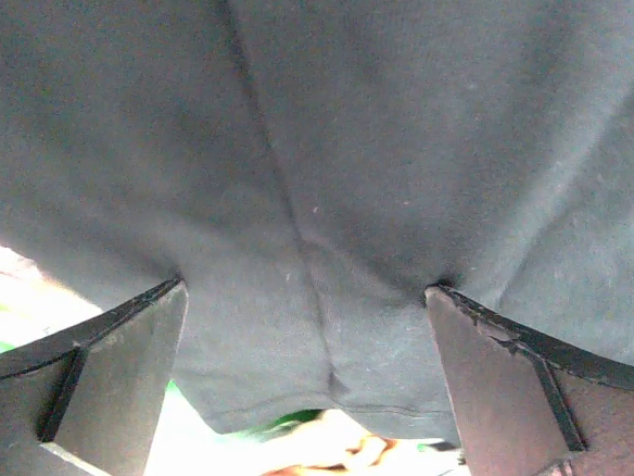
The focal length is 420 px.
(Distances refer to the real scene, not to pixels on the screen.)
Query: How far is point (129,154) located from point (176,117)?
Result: Just about 2.0 cm.
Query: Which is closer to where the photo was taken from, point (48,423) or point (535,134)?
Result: Point (48,423) is closest.
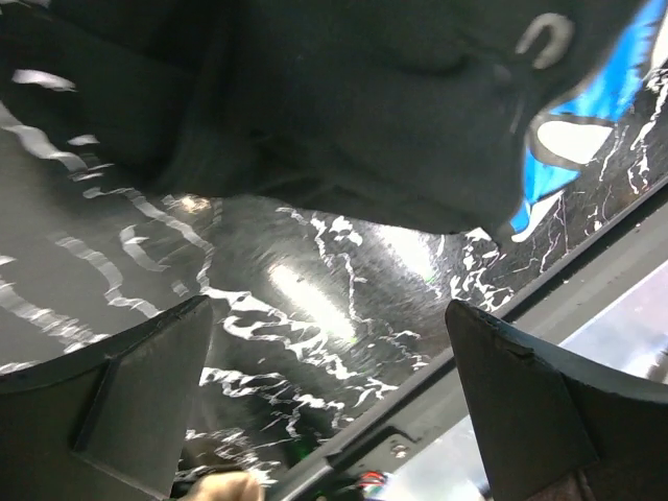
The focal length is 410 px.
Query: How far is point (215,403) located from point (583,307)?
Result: Just about 38.7 cm.
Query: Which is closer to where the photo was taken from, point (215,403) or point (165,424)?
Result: Point (165,424) is closest.
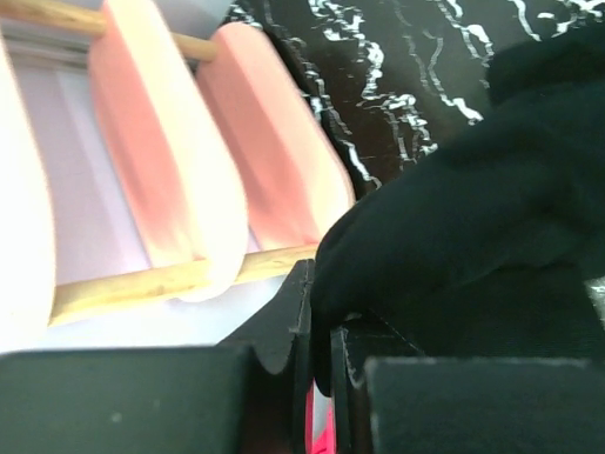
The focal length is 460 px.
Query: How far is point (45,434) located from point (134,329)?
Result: Just about 49.5 cm.
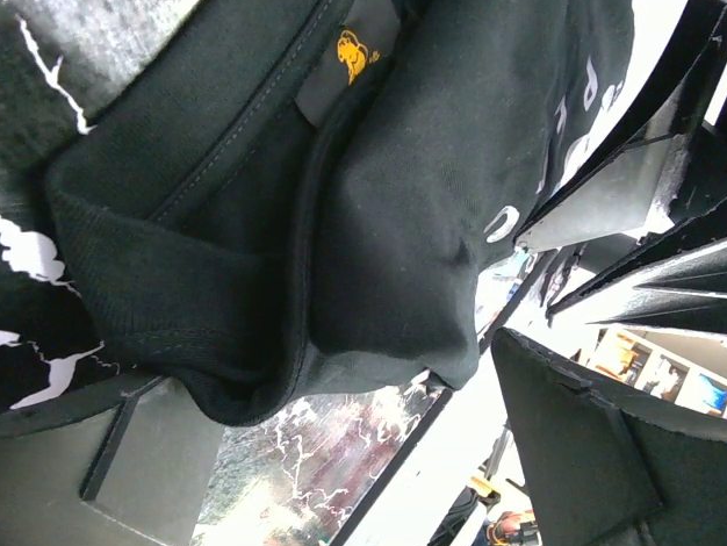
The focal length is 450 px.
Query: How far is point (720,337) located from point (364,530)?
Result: Just about 34.1 cm.
